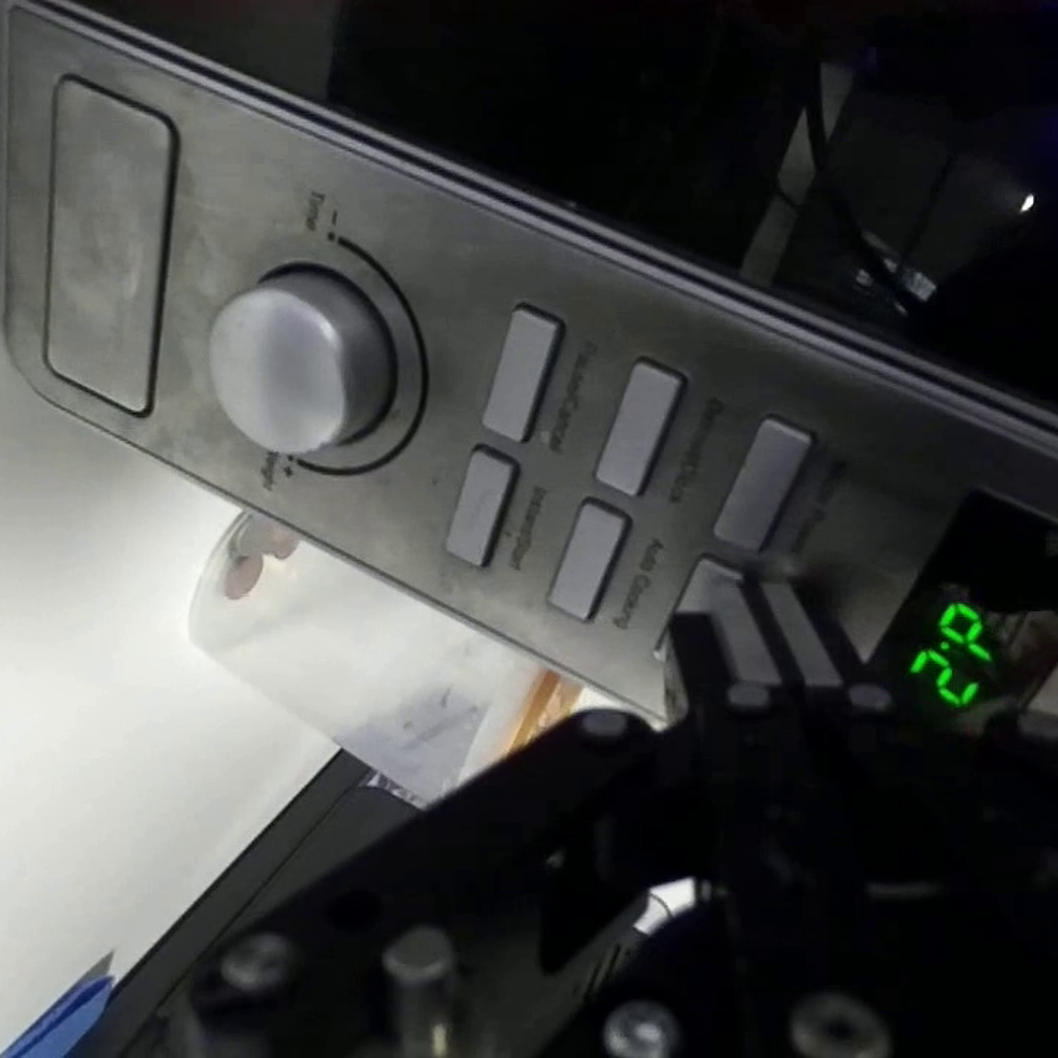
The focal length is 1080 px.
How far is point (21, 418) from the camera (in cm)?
27.6
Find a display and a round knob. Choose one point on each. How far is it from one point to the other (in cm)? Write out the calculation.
Display: at (1002, 597), depth ~ 16.8 cm
Round knob: at (291, 368), depth ~ 19.1 cm
Difference across the image ~ 12.3 cm
Depth difference = 19.1 - 16.8 = 2.3 cm
Straight-line distance = sqrt(difference across the image**2 + depth difference**2) = sqrt(12.3**2 + 2.3**2) = 12.5 cm
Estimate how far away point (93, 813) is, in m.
0.403
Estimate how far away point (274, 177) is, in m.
0.191
